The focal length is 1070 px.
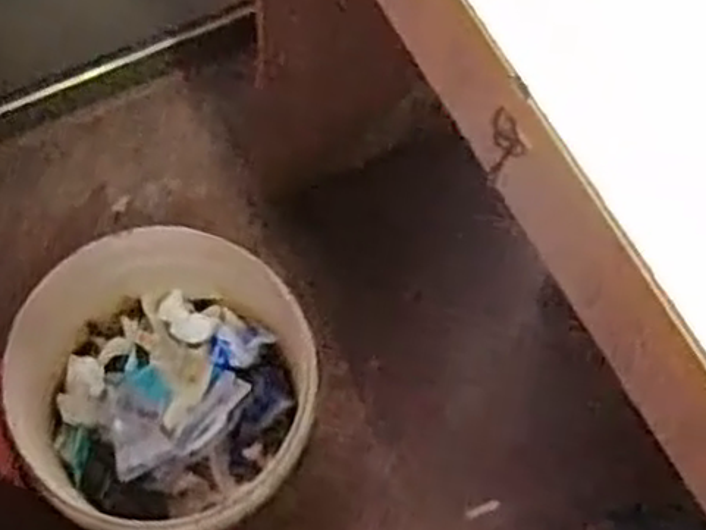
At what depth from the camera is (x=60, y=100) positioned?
4.131ft

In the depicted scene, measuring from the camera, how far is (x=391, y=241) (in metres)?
1.187

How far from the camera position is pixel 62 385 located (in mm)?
1035

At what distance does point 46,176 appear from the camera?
1229 mm

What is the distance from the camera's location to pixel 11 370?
0.913 metres

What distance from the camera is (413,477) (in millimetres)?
1148

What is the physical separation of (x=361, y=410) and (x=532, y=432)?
17.7 centimetres

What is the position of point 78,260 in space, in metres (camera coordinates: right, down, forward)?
(-0.243, -0.004, 0.922)

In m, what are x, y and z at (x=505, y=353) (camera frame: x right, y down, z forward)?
(0.155, 0.091, 1.147)

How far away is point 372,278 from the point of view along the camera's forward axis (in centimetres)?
119.0

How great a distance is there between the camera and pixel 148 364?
106.7 cm

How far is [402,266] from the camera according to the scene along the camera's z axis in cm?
118.5

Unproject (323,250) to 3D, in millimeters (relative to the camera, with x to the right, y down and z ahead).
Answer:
(-37, -17, 1197)
